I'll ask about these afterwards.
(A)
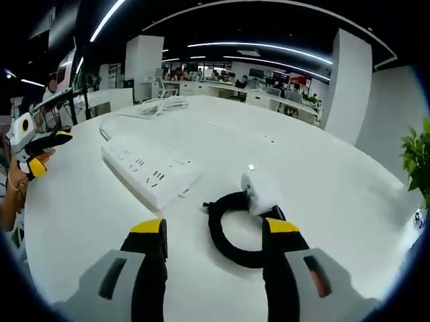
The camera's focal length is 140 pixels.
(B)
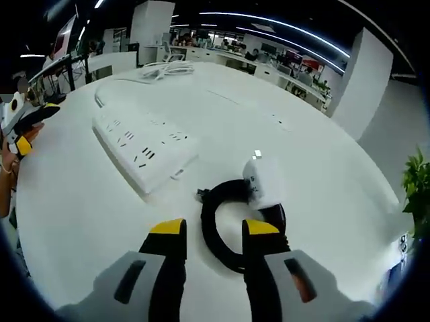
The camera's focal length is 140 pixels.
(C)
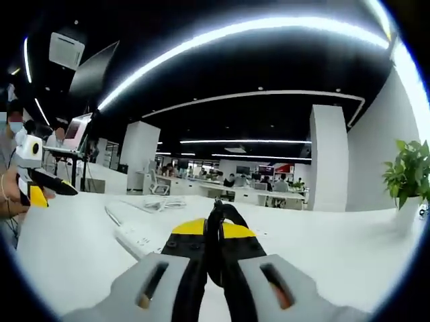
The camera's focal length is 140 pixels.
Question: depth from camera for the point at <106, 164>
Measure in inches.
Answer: Roughly 172.6 inches.

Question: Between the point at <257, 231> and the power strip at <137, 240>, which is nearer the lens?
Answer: The power strip at <137, 240>.

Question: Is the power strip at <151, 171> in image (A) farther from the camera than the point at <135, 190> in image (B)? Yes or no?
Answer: Yes.

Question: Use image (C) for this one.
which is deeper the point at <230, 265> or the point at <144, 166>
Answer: The point at <144, 166>.

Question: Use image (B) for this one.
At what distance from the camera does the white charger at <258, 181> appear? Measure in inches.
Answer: Roughly 4.9 inches.

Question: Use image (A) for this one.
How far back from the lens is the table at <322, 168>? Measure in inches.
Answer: Roughly 11.6 inches.

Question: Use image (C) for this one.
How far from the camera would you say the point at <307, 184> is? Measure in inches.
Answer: Roughly 164.8 inches.

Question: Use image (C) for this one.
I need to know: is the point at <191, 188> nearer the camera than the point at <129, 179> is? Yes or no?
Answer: Yes.

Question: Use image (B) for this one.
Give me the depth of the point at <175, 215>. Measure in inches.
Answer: Roughly 5.3 inches.

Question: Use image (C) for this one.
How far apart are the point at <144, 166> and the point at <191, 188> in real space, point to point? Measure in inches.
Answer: Roughly 98.7 inches.

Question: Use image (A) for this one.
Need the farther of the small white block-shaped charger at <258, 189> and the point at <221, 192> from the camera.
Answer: The point at <221, 192>.

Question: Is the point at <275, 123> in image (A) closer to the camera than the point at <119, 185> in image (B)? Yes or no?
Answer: No.

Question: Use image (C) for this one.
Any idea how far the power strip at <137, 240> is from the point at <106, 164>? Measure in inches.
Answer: Roughly 230.2 inches.

